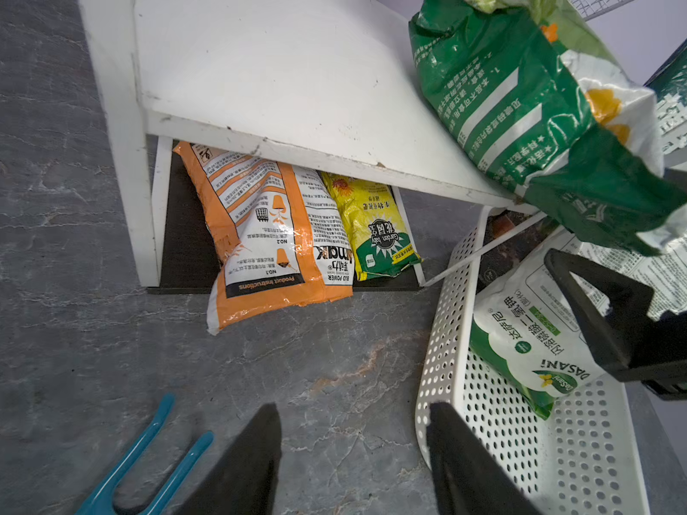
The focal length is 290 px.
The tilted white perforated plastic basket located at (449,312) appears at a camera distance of 316 mm.
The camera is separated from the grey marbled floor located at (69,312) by 212 mm.
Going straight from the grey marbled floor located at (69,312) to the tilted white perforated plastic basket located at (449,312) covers 330 mm.
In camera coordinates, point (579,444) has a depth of 331 mm.
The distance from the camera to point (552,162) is 177 mm.
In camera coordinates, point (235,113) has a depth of 128 mm.
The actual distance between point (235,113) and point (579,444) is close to 464 mm.
